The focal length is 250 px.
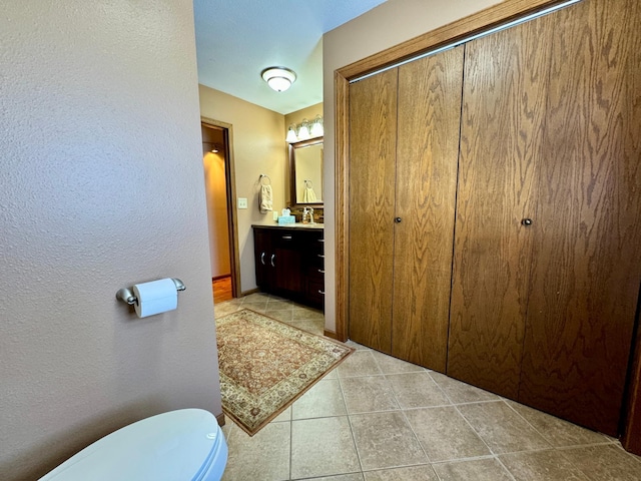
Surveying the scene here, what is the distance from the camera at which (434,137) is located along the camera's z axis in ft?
4.91

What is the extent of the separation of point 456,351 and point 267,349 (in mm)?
1321

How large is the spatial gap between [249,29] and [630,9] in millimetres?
2015

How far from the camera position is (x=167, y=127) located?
1000 mm

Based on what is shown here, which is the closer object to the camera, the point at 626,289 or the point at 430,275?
the point at 626,289

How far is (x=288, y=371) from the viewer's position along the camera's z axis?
66.0 inches

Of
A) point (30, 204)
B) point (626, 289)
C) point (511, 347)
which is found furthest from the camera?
point (511, 347)

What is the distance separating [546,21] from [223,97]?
272 centimetres

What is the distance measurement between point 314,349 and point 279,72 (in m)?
2.43

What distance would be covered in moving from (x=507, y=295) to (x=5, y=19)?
7.13 ft

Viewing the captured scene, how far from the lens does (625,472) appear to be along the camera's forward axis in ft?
3.31

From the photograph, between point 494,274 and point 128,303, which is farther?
point 494,274

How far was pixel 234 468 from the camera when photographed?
105 cm

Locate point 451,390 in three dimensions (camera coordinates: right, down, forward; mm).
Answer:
(780, 894, 1491)

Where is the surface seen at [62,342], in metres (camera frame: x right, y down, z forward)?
(-0.81, 0.32, 0.79)

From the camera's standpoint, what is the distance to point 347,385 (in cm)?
155

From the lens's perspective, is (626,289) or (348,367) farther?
(348,367)

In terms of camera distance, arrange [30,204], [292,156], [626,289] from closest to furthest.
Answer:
[30,204] → [626,289] → [292,156]

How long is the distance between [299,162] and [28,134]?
2.77 metres

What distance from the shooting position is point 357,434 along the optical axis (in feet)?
3.95

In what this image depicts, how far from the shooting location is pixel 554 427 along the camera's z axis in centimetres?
123

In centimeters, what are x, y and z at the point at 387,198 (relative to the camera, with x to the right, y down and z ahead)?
(46, -29, 171)

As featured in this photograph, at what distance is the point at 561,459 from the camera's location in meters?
1.07
